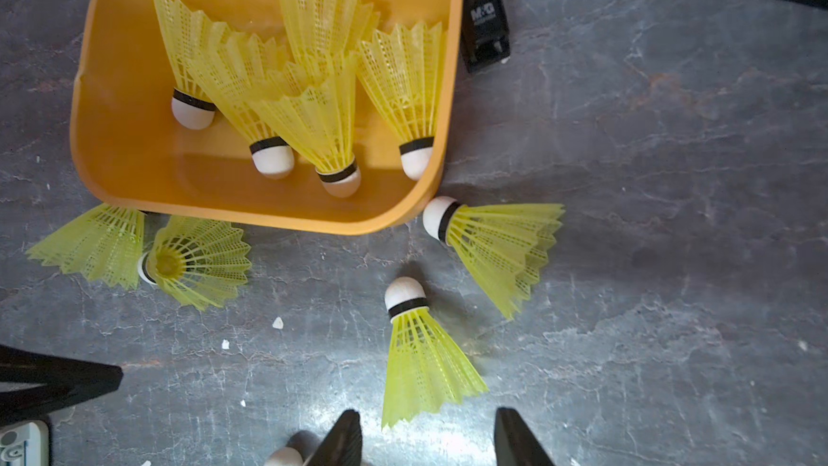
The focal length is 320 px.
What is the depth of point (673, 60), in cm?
19.8
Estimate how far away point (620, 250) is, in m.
0.198
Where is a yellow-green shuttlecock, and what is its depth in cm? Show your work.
Position in the image: (95, 246)
Edges: (81, 273), (94, 207)
Apparent size = sqrt((94 - 81)**2 + (273 - 207)**2) = 67 px
Real size ~ 4.8 cm
Distance from the camera = focal length * real size / apparent size = 320 * 4.8 / 67 = 22.9 cm
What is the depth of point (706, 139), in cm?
19.2
